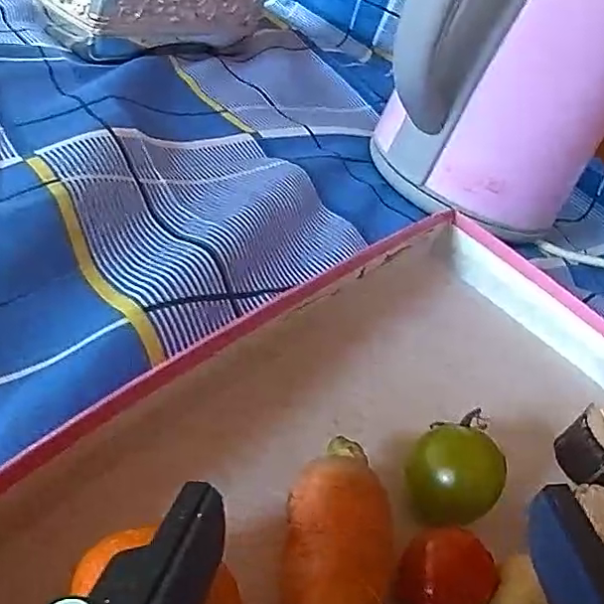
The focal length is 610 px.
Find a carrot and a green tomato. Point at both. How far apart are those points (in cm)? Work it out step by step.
Carrot: at (338, 507), depth ≈ 15.7 cm
Green tomato: at (454, 466), depth ≈ 18.9 cm
Difference across the image ≈ 3.5 cm
Depth difference = 18.9 − 15.7 = 3.2 cm
Total distance = √(difference across the image² + depth difference²) = √(3.5² + 3.2²) = 4.7 cm
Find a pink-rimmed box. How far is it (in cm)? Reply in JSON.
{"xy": [437, 323], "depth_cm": 29.5}
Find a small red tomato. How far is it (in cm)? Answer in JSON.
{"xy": [448, 578], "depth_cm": 16.1}
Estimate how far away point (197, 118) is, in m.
0.368
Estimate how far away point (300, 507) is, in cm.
15.9
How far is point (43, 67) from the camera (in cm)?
33.7
